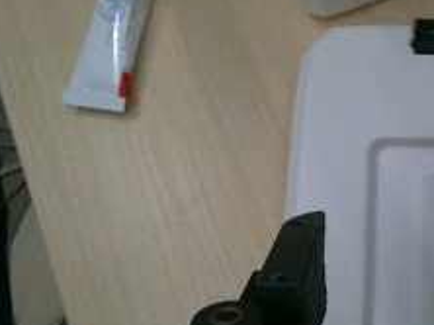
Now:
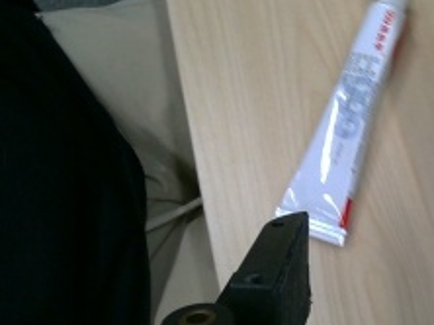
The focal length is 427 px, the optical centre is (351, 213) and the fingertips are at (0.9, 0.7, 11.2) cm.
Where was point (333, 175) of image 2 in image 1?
[107, 54]
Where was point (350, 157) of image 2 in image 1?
[120, 38]
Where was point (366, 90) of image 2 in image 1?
out of view
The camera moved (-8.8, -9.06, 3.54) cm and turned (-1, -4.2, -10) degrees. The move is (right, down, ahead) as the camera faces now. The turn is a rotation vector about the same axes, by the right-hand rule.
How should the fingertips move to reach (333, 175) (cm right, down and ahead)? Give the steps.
Match in image 1: (107, 54)
Lens distortion: small
With the camera's turn undone = (107, 54) rotated by (1, 4.2, 10) degrees = (176, 15)
Shift in y = 15 - 175 = -160 px
Pixels from centre = 15 - 213 = -198 px
Depth = (focal length * move down - pixels from centre * move ahead) / shift = (427 * (-9.06) - (-198) * 3.54) / (-160) = (-3868.62 - (-700.92)) / (-160) = -3167.7 / (-160) = 19.8 cm
Right of the camera = (x - centre x) * depth / focal length = (333 - 351) * 19.8 / 427 = -0.8 cm
Down from the camera = (y - centre y) * depth / focal length = (175 - 213) * 19.8 / 427 = -1.8 cm
Offset = (right, down, depth) - fingertips = (-0.8, -1.8, 19.8) - (0.9, 0.7, 11.2) = (-1.7, -2.5, 8.6) cm
Is that point where the fingertips would close? no
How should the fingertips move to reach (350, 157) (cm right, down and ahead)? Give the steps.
Match in image 1: (120, 38)
Lens distortion: small
With the camera's turn undone = (120, 38) rotated by (1, 4.2, 10) degrees = (190, 1)
Shift in x = 190 - 350 = -160 px
Pixels from centre = 190 - 351 = -161 px
Depth = (focal length * move right - pixels from centre * move ahead) / shift = (427 * (-8.8) - (-161) * 3.54) / (-160) = (-3757.6 - (-569.94)) / (-160) = -3187.66 / (-160) = 19.9 cm
Right of the camera = (x - centre x) * depth / focal length = (350 - 351) * 19.9 / 427 = 0.0 cm
Down from the camera = (y - centre y) * depth / focal length = (157 - 213) * 19.9 / 427 = -2.6 cm
Offset = (right, down, depth) - fingertips = (0.0, -2.6, 19.9) - (0.9, 0.7, 11.2) = (-0.9, -3.3, 8.7) cm
Is that point where the fingertips would close? no
